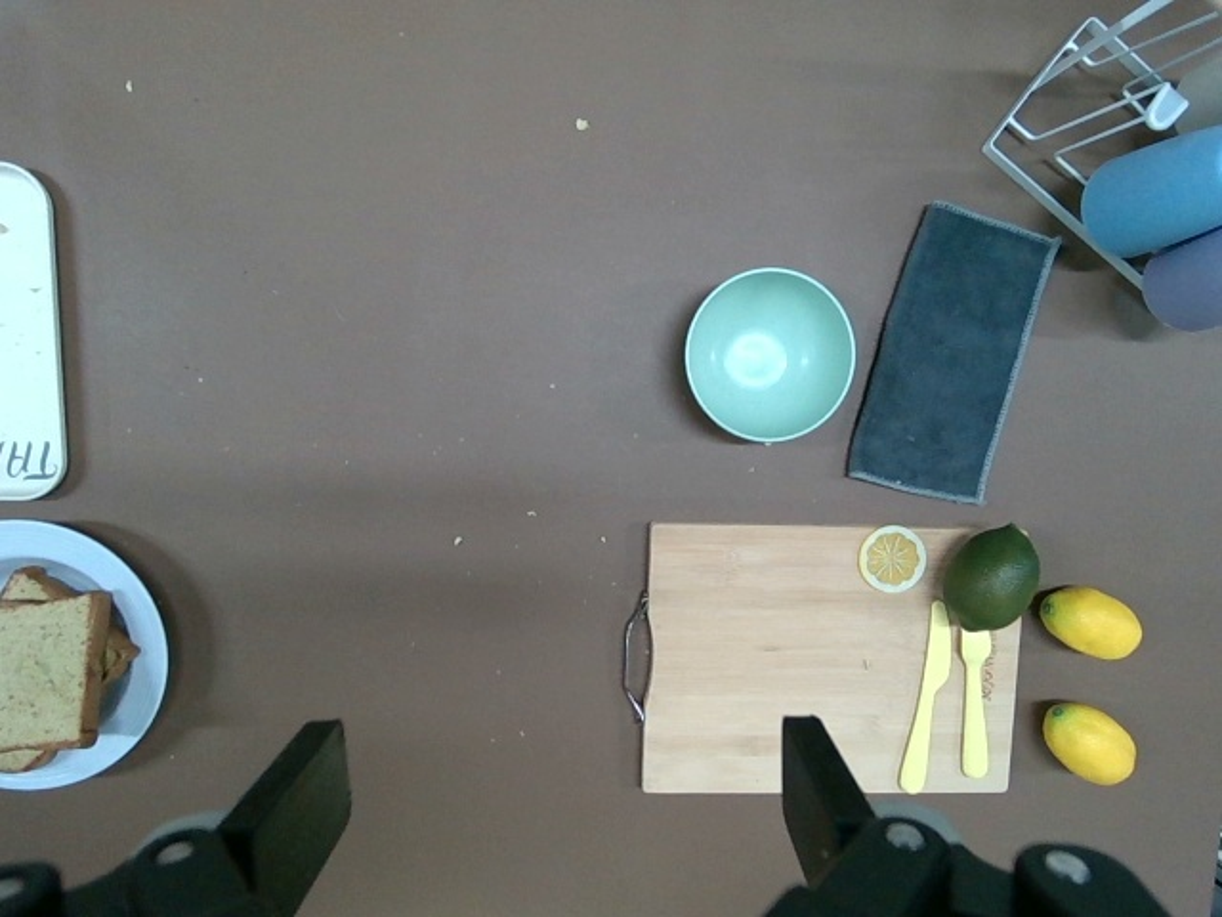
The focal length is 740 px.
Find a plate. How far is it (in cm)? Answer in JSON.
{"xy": [73, 558], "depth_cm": 58.2}
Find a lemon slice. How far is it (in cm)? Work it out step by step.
Position in the image: (888, 558)
Opposite edges: (858, 559), (925, 559)
Apparent size = 925 - 858 = 67 px
True size ≈ 5.8 cm
Depth = focal length · true size / apparent size = 740 · 5.8 / 67 = 64.1 cm
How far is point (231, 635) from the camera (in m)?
0.62
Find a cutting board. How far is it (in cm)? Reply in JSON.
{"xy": [770, 629], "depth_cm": 63.0}
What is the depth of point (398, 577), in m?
0.62
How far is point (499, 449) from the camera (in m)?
0.62
